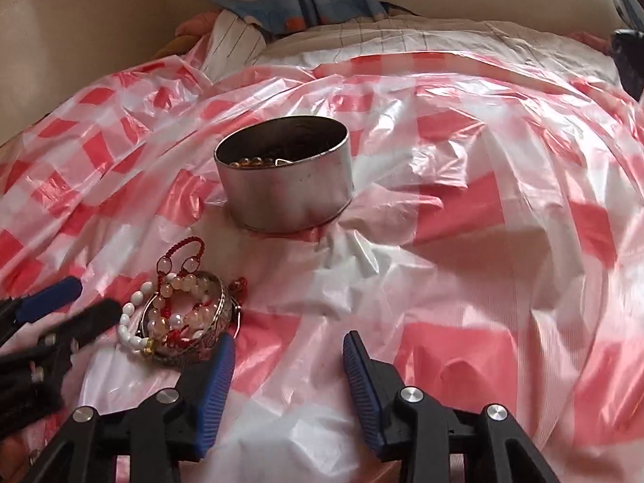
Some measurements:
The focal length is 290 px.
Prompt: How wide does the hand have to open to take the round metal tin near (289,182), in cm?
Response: Maybe 8.9 cm.

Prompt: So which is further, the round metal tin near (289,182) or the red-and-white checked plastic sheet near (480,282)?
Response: The round metal tin sits farther back.

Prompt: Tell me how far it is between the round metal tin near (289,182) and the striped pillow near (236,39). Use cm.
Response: 75.6 cm

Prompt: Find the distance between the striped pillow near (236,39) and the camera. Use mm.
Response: Somewhere near 625 mm.

